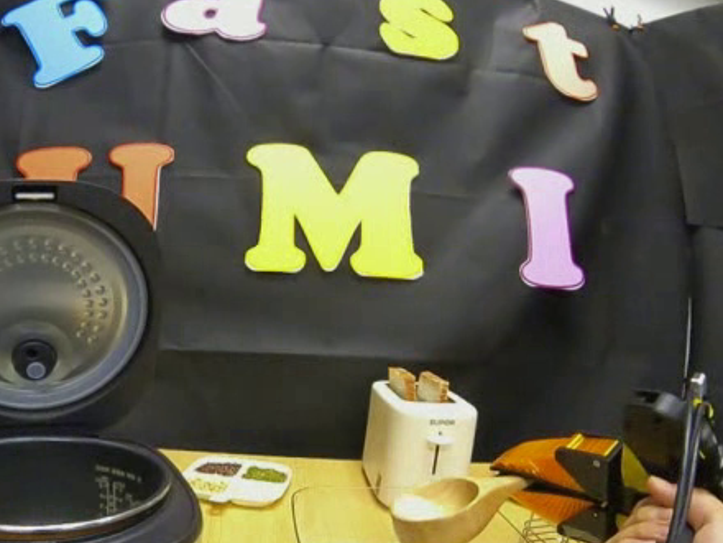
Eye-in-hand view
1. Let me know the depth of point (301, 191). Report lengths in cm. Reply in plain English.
Measured from the camera, point (301, 191) is 99.1 cm away.
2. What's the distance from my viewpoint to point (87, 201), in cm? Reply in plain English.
The range from the camera to point (87, 201) is 36.1 cm.
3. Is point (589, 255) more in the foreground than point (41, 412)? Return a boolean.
false
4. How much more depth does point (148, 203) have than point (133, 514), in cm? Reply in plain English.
Along the optical axis, point (148, 203) is offset behind point (133, 514) by 66.1 cm.
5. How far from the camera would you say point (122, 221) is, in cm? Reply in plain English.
From the lens, point (122, 221) is about 38.0 cm away.
